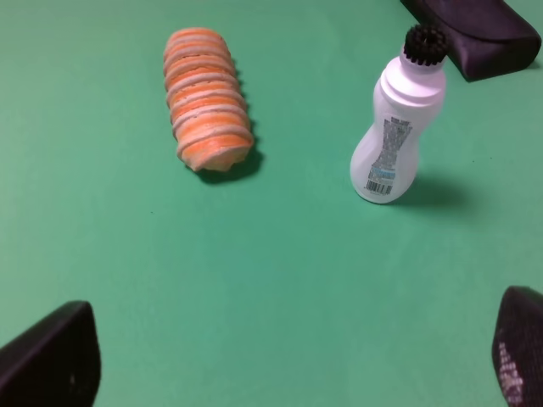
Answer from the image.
Is the bottle on the right-hand or left-hand side of the green cloth near (266,288) in this picture? -> right
Is the bottle over 0.073 m across? (Y/N) -> N
When the bottle is moved to the green cloth near (266,288), is the motion up or down in the image? -> down
